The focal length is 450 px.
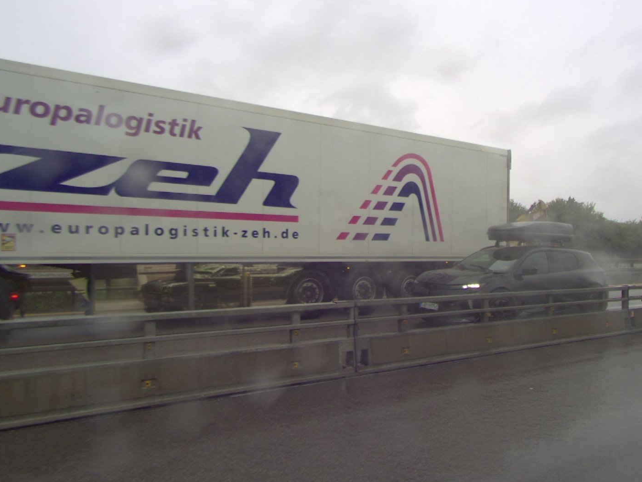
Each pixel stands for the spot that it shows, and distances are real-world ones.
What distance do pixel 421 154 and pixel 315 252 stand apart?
11.5ft

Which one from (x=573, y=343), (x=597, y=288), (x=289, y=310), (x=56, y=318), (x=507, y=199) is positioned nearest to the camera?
(x=56, y=318)

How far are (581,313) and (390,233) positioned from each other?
4.13 metres

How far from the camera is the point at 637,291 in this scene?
8487mm

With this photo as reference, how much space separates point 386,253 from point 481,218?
122 inches

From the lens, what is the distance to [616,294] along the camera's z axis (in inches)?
331

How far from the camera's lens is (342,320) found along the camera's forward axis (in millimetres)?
5332

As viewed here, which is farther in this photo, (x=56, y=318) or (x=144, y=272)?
(x=144, y=272)

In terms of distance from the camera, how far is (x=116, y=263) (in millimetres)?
7623

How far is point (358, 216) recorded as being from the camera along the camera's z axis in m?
9.78

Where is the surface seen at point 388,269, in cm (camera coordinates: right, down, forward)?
(153, 61, 999)

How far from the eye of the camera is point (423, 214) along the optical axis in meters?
10.2

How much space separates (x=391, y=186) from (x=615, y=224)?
67.4 meters

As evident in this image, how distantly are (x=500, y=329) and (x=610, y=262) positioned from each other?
4055 mm

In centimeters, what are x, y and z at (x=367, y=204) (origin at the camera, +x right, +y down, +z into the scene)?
(103, -76, 981)

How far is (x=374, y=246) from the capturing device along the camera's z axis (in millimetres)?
9910

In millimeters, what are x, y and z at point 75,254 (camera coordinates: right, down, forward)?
(-3811, 194, 7319)

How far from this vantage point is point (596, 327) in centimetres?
768

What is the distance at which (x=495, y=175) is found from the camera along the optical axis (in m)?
11.6

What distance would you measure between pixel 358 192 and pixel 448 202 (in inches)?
104

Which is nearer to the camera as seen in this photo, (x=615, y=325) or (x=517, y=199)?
(x=615, y=325)

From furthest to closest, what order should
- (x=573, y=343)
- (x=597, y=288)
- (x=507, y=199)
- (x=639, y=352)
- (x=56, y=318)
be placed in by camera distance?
(x=507, y=199) > (x=639, y=352) > (x=597, y=288) > (x=573, y=343) > (x=56, y=318)
